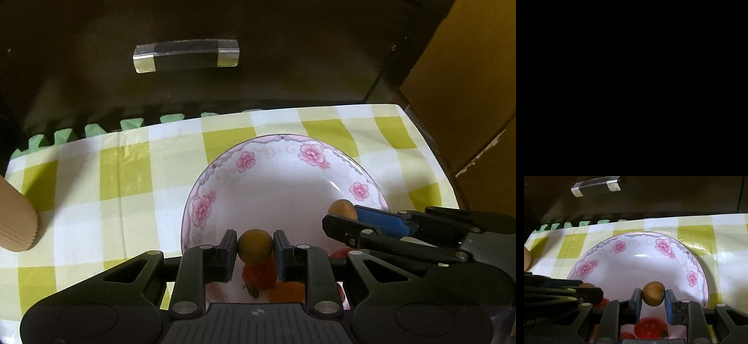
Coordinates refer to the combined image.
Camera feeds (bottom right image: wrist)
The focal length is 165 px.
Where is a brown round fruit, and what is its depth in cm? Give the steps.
Pixel: (653, 294)
Edges: (651, 306), (654, 281)
Span in the image = sqrt((654 - 651)^2 + (306 - 281)^2) = 25 px
Real span ≈ 2.2 cm
Distance from the camera = focal length * real span / span in the image = 165 * 2.2 / 25 = 14.5 cm
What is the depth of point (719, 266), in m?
0.20
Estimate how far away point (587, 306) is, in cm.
8.8
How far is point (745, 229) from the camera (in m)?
0.23
